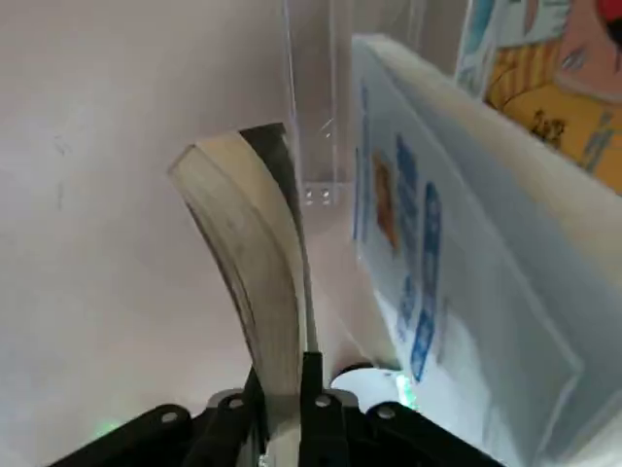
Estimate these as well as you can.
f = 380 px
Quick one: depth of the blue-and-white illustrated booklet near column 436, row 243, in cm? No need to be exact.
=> Maybe 17 cm.
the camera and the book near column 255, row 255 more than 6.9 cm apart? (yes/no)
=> Yes.
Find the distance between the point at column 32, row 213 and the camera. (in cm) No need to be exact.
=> About 47 cm from the camera.
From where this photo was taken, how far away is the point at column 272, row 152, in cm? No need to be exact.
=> About 14 cm from the camera.
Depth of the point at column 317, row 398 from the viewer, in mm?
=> About 112 mm.
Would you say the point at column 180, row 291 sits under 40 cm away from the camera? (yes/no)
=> No.
